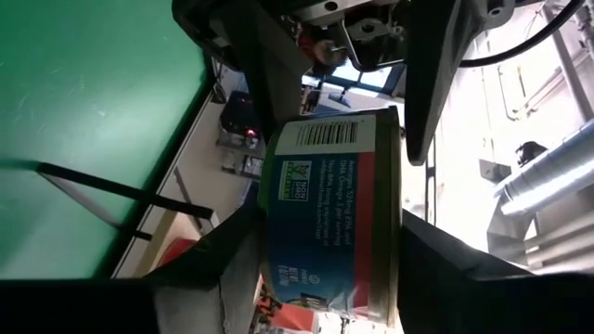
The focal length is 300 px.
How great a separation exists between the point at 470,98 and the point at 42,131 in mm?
4139

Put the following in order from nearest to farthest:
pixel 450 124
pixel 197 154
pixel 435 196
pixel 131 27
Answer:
1. pixel 131 27
2. pixel 197 154
3. pixel 435 196
4. pixel 450 124

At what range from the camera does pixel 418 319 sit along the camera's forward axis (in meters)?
0.075

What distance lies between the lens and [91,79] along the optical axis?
327 millimetres

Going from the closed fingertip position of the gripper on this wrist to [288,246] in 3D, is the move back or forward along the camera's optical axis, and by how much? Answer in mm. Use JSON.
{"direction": "back", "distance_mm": 25}

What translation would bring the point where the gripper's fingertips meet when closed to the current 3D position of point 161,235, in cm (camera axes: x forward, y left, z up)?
(16.2, 13.0, -4.5)

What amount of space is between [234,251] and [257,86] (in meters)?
0.079

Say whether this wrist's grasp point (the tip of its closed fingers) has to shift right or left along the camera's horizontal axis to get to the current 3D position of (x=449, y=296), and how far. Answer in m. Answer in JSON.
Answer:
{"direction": "right", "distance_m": 0.021}

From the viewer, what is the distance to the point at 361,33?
0.591 ft

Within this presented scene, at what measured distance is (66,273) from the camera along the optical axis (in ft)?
1.207

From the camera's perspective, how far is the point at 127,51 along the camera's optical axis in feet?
1.222

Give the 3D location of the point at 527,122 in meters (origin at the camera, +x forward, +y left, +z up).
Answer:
(2.928, -2.278, 0.409)

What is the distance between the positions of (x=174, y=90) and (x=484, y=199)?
8.935 feet

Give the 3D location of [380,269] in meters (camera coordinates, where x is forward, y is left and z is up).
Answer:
(0.079, -0.022, -0.027)

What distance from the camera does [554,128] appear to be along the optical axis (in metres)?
2.578

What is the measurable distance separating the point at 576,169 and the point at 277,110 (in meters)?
2.353

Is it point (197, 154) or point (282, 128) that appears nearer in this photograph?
point (282, 128)

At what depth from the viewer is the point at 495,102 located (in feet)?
11.193

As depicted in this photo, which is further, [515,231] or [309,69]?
[515,231]

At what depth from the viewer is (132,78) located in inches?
15.58

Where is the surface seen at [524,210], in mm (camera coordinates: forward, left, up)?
(2215, -1702, -336)

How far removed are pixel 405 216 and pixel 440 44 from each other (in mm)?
55

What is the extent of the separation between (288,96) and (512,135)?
3676 millimetres

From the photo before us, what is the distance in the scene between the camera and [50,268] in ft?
1.123

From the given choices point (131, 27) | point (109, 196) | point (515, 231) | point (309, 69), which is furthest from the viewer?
point (515, 231)

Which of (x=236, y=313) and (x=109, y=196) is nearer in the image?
(x=236, y=313)

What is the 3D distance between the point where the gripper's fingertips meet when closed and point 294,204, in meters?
0.028
